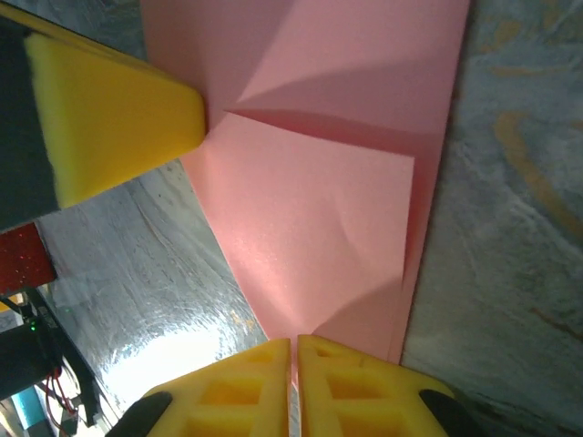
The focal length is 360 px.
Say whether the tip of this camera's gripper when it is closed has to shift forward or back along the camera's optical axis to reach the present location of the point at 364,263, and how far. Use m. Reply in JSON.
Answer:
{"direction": "back", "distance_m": 0.020}

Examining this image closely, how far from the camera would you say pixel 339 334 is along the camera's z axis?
0.273ft

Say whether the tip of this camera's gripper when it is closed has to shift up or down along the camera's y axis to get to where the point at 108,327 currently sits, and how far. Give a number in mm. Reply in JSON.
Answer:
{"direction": "down", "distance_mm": 34}

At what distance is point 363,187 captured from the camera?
0.069 metres

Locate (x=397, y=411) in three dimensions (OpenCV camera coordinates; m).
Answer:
(0.017, 0.032, 0.058)

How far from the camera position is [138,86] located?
8.1 cm

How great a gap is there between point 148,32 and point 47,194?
6.1 cm

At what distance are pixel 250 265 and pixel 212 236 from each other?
0.75 inches

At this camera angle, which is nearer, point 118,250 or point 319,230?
point 319,230

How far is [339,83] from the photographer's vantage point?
6.7 centimetres

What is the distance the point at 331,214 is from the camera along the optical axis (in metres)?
0.077

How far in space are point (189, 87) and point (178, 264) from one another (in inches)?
2.68

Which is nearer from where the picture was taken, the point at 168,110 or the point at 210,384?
the point at 210,384

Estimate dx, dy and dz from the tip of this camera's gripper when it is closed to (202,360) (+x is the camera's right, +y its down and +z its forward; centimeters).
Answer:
(-3.7, 2.1, 4.7)

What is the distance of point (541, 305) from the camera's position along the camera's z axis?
53 mm

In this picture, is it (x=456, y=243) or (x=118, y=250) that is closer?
(x=456, y=243)

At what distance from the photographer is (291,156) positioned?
3.17 inches

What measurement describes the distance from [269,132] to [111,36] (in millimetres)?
86

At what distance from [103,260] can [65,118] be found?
0.146 meters

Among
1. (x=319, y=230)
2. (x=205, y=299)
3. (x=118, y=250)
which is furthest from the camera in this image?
(x=118, y=250)

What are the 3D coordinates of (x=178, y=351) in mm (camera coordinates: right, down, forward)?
(-50, 58, 155)

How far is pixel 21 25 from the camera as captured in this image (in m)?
0.066

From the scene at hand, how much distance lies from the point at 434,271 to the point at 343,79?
39 mm

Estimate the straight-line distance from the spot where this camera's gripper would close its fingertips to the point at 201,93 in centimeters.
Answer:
7.5

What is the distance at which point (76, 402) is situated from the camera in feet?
1.062

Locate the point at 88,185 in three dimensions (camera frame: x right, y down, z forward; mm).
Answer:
(-46, -8, 79)

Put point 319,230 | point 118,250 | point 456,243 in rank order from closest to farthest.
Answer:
1. point 456,243
2. point 319,230
3. point 118,250
